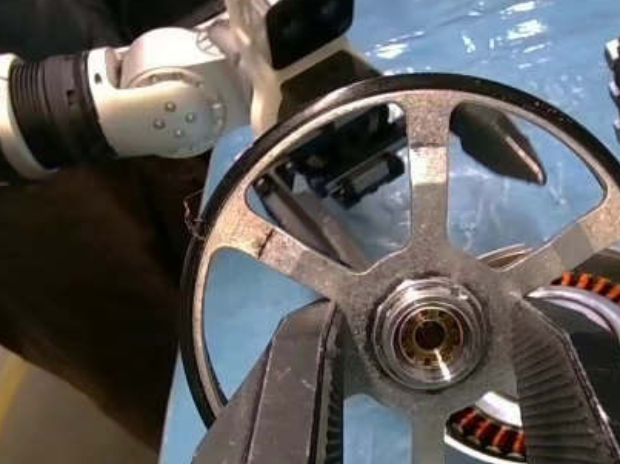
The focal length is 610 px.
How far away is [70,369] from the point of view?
0.90 meters

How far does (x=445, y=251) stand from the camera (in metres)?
0.10

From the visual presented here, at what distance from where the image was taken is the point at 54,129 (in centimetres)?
32.3

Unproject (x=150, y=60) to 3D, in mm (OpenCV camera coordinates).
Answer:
(-81, -88, 320)

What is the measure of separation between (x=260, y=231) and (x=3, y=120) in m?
0.27

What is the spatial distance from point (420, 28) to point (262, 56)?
1.193ft

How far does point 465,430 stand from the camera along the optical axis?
0.17 m

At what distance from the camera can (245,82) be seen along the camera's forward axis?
32.4 cm

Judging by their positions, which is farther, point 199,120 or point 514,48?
point 514,48

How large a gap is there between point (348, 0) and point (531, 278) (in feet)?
0.59

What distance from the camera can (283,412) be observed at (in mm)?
68

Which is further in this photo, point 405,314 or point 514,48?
point 514,48

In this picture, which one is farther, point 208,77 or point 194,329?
point 208,77

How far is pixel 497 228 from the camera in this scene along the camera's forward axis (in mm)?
314

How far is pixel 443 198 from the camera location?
0.320ft

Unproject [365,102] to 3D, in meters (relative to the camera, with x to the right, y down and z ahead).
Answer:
(0.010, -0.022, 0.102)

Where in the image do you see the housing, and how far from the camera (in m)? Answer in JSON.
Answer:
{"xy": [422, 315], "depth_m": 0.095}

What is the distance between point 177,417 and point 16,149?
163 mm
